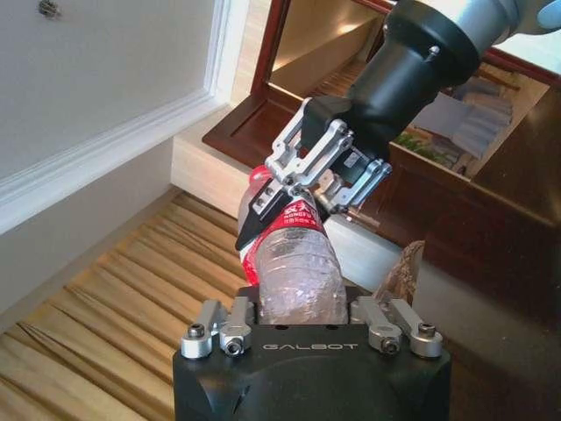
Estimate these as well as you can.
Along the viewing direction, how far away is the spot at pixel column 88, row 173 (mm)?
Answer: 1512 millimeters
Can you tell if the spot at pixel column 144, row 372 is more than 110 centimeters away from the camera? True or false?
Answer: True
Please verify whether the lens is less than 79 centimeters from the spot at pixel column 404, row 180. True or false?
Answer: False
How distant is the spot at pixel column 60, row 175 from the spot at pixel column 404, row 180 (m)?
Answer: 1.605 meters
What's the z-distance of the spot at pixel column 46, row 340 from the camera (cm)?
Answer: 171.2 centimeters
